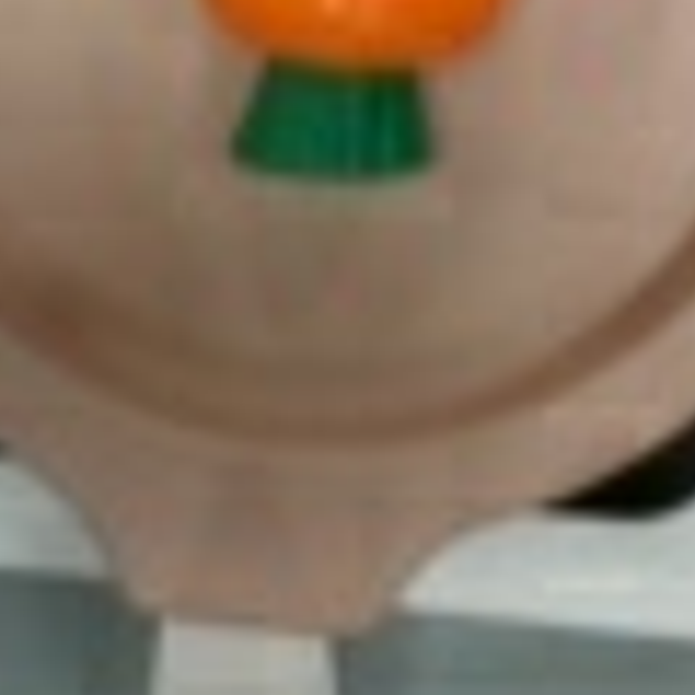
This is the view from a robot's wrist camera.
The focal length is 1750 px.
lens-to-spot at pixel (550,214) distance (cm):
19.9
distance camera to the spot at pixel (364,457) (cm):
19.5
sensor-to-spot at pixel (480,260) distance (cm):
20.0
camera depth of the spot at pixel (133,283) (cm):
19.9
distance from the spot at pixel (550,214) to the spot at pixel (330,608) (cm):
5.1
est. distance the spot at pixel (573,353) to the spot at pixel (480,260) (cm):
1.5
